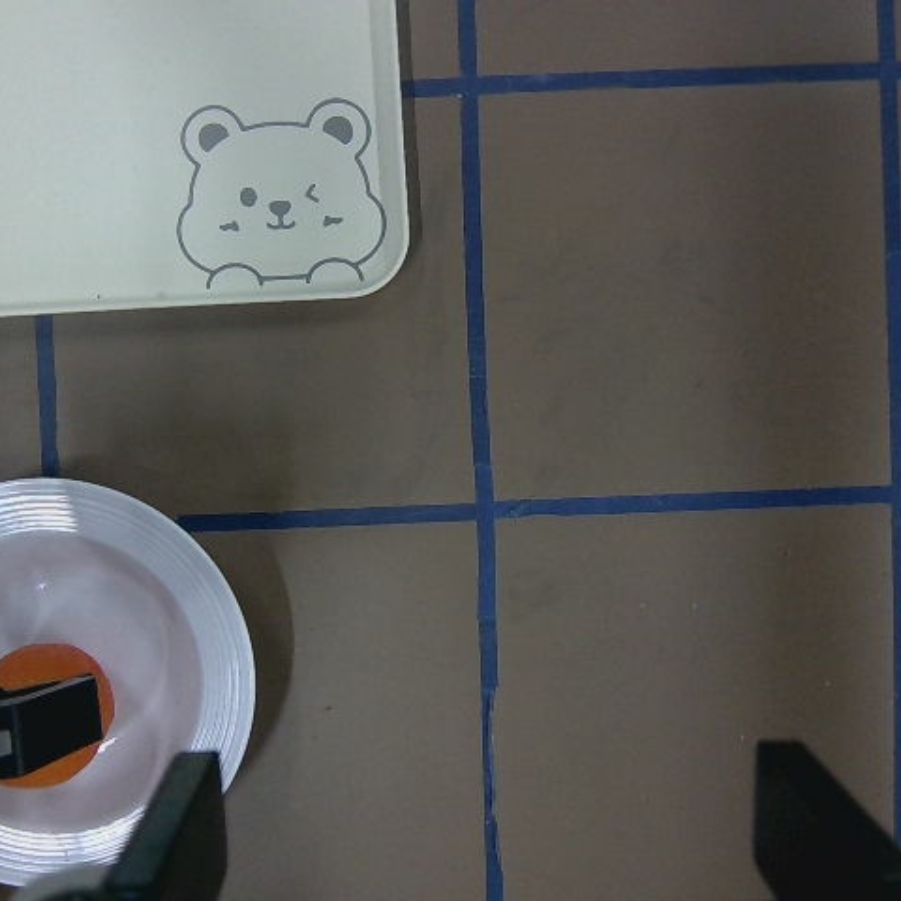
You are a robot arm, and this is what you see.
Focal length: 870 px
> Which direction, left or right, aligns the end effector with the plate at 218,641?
left
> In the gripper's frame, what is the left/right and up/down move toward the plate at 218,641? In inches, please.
left: 4.7 inches and down: 3.1 inches
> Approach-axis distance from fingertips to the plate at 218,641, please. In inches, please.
11.8 inches
